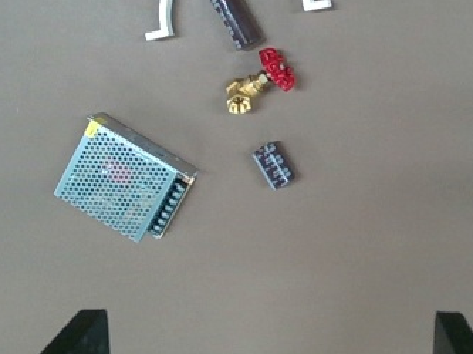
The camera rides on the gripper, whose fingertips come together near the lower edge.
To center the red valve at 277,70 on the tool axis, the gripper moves 0.8 in left and 3.6 in up.
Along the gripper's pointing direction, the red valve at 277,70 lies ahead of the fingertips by 16.2 in.
